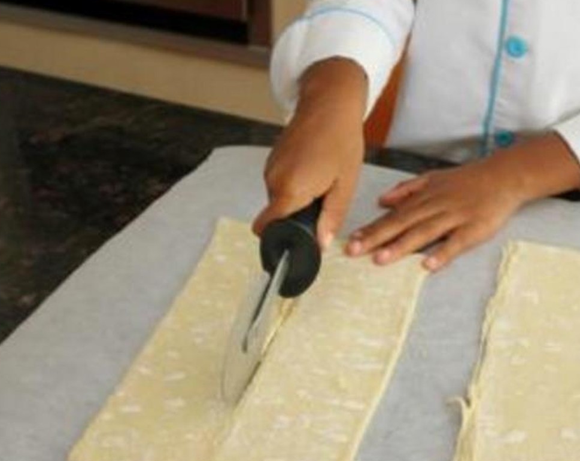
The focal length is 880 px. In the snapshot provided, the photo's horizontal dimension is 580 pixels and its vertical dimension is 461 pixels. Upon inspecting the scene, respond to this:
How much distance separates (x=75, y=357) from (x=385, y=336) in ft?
0.59

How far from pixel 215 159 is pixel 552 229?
0.86 feet

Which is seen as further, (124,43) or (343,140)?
(124,43)

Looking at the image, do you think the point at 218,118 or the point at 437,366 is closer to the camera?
the point at 437,366

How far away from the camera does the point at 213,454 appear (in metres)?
0.45

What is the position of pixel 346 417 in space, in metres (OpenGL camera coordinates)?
(0.03, -0.10, -0.47)

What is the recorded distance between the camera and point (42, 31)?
159 centimetres

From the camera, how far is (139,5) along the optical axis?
144cm

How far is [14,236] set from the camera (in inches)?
24.1

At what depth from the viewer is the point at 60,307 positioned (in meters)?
0.54

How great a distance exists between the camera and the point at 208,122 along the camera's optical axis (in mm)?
743

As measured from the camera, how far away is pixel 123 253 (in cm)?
59

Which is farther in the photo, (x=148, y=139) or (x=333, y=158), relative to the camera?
(x=148, y=139)

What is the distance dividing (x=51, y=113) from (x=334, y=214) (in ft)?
1.05

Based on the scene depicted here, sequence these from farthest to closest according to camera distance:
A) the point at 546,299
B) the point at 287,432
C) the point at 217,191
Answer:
the point at 217,191, the point at 546,299, the point at 287,432

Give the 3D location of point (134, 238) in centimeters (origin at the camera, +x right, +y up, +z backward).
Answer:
(-11, -1, -60)

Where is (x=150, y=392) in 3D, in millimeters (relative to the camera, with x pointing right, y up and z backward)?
(-76, -88, -486)

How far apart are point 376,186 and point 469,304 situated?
14 cm

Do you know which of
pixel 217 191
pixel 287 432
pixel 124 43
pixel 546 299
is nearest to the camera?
pixel 287 432

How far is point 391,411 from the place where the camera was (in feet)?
1.58

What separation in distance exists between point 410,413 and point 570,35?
14.1 inches

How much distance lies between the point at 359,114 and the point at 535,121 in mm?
202

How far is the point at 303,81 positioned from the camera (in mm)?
628
